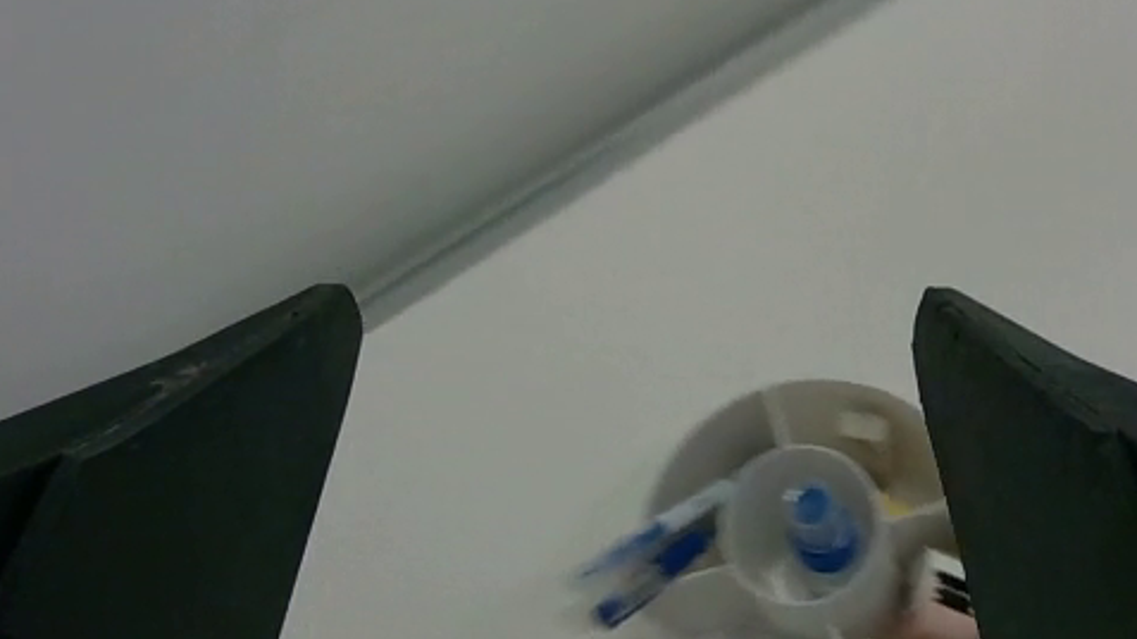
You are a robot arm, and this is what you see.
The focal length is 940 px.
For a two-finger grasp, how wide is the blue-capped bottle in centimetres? 2.6 cm.
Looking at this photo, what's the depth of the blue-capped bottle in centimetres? 32.8 cm.
